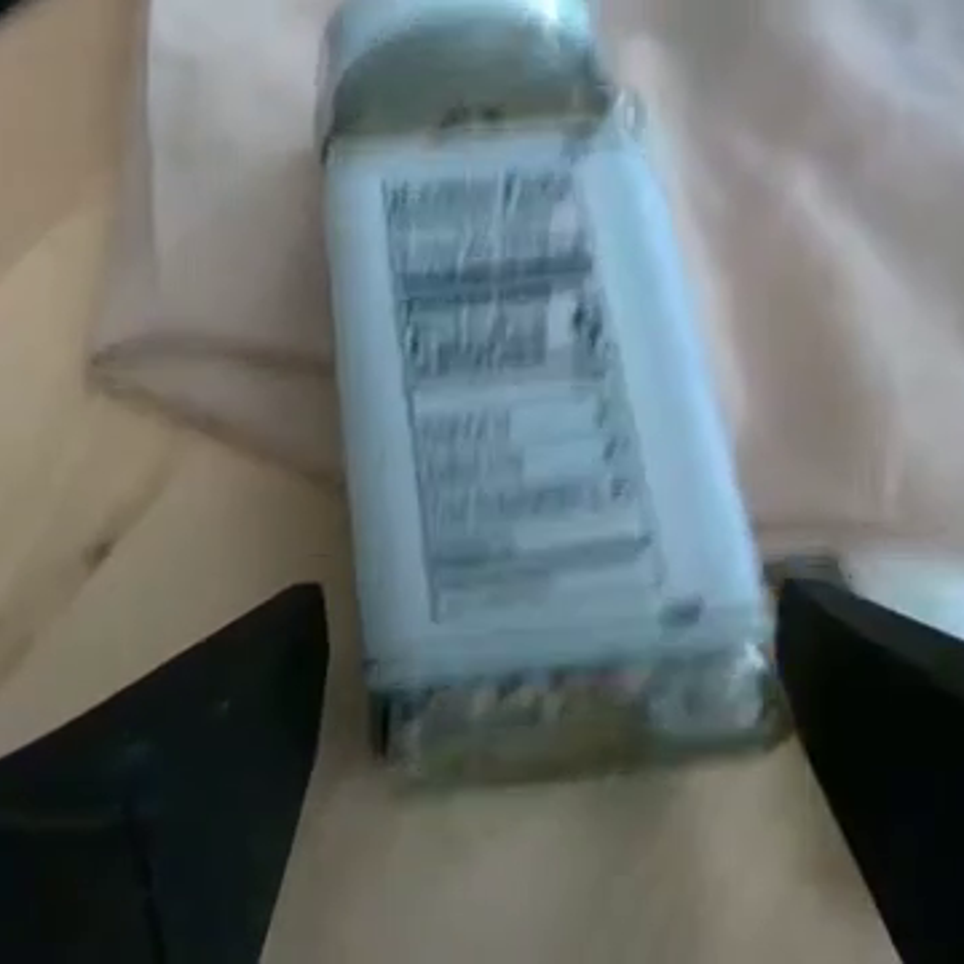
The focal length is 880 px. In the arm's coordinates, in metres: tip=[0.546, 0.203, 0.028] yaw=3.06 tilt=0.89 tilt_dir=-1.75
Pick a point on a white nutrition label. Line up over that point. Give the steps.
White nutrition label: pixel (536, 510)
Going straight down, the gripper lands at: (545, 631)
Offset right in the image ≈ -0.005 m
Offset up in the image ≈ 0.004 m
Image right, in the arm's axes = (cos(yaw), sin(yaw)) = (cos(3.06), sin(3.06)) = (-0.997, 0.082)
Image up, in the arm's axes = (-sin(yaw), cos(yaw)) = (-0.082, -0.997)
Move = offset right × image right + offset up × image up = -0.005 × (-0.997, 0.082) + 0.004 × (-0.082, -0.997) = (0.005, -0.004) m
Target = tip + move = (0.546, 0.203) + (0.005, -0.004) = (0.551, 0.199) m
Length of the move = √(0.005² + (-0.004)²) = 0.006 m
Lined up before the move (within 0.02 m)? 0.006 < 0.02, so yes
